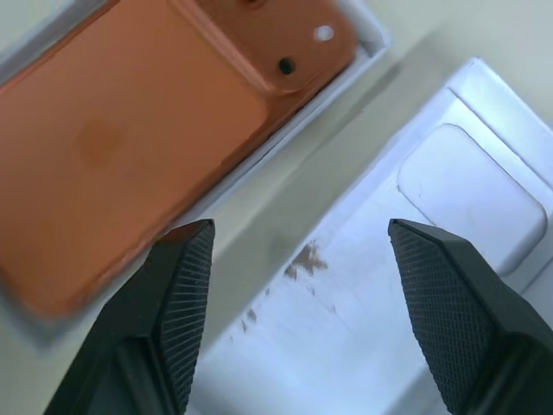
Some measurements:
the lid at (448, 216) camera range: 0.151 metres
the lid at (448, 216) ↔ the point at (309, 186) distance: 0.063 metres
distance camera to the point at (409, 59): 0.160 metres
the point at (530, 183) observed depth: 0.155 metres
